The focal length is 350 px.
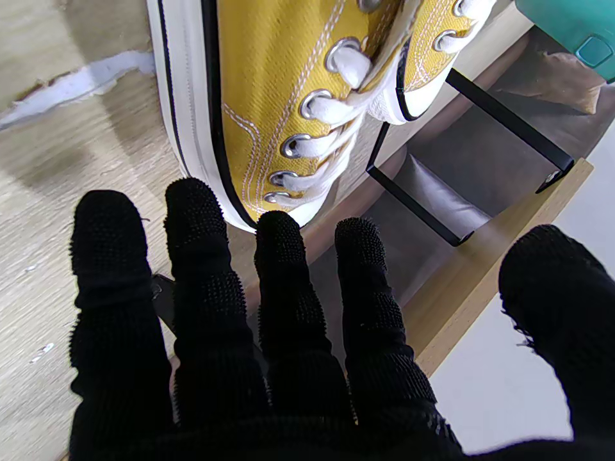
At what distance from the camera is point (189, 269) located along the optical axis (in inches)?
3.34

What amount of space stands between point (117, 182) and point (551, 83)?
2.274 feet

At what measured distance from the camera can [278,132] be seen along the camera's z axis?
0.376 ft

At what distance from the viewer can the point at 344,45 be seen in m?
0.10

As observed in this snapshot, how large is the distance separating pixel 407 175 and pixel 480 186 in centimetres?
10.3

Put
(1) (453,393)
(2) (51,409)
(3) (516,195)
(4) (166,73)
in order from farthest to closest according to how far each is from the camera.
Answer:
1. (3) (516,195)
2. (1) (453,393)
3. (2) (51,409)
4. (4) (166,73)

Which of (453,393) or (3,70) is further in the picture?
(453,393)

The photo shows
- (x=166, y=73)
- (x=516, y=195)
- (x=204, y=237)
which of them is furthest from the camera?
(x=516, y=195)

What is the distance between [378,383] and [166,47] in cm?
11.2

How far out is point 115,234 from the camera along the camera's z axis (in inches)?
3.05

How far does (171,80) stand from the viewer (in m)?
0.11

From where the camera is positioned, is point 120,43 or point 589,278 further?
point 120,43

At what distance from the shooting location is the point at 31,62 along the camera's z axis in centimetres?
8.6

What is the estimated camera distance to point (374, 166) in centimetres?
46.8

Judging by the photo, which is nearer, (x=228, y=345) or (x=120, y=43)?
(x=228, y=345)

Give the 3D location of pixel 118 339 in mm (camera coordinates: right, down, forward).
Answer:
(-41, 24, 73)

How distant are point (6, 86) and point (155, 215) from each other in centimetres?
9.9

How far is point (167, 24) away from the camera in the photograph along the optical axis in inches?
3.75

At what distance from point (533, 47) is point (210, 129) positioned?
726mm

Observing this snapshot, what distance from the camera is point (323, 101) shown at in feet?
0.36

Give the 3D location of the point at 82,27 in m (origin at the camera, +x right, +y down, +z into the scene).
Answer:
(-0.061, -0.055, 0.090)

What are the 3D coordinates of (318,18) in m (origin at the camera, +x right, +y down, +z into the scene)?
(0.002, -0.052, 0.086)

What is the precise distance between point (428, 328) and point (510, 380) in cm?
23.7
